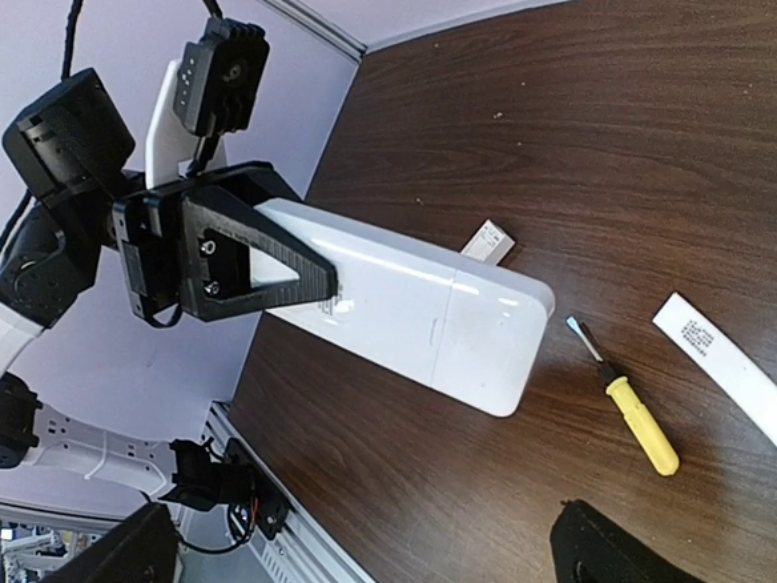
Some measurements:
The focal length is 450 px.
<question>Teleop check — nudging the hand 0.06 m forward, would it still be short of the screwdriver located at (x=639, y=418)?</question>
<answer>yes</answer>
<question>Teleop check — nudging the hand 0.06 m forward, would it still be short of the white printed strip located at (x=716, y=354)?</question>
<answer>yes</answer>
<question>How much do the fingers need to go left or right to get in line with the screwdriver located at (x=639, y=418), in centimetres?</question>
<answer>right: 19.7 cm</answer>
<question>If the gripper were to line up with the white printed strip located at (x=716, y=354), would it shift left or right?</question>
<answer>right</answer>
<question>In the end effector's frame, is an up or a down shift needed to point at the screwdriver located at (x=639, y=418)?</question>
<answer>down</answer>
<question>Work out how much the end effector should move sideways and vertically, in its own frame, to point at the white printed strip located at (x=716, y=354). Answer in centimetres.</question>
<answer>right: 25.0 cm, then down: 5.0 cm</answer>
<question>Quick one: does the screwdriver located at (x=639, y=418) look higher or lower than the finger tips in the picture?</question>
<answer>higher</answer>
